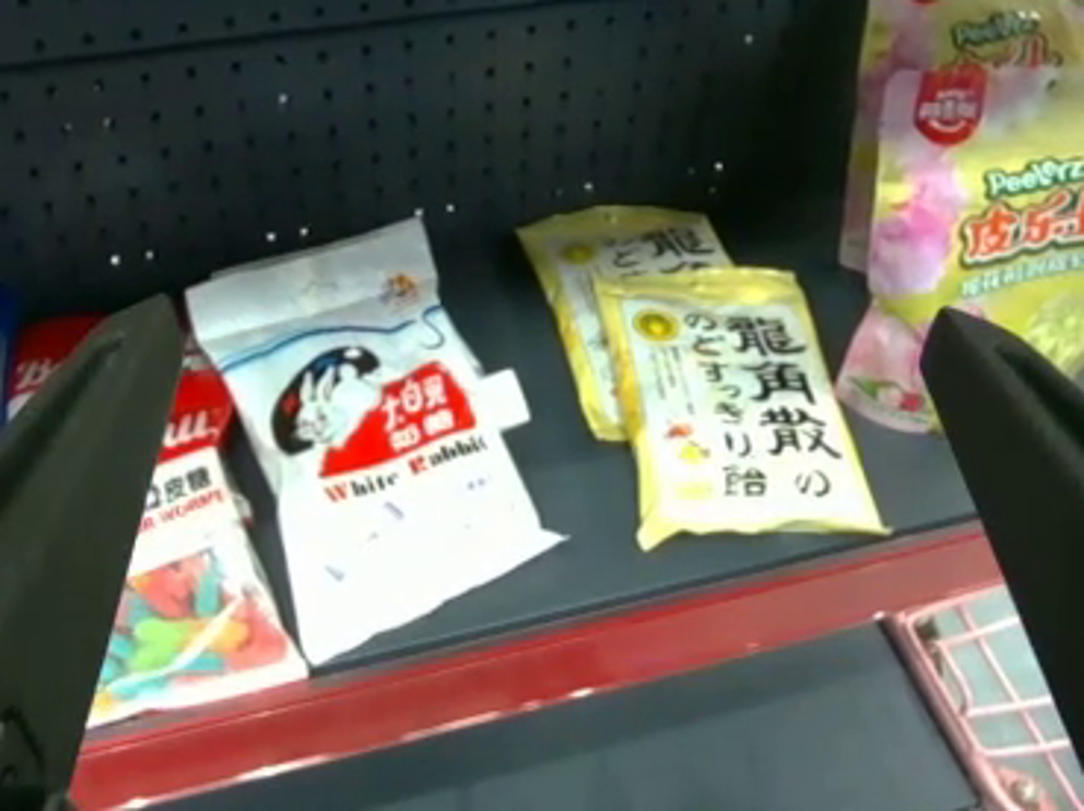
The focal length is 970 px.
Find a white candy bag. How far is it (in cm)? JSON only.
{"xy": [327, 336], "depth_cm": 52.2}
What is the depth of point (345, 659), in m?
0.454
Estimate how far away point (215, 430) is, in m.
0.481
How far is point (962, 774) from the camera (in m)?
0.802
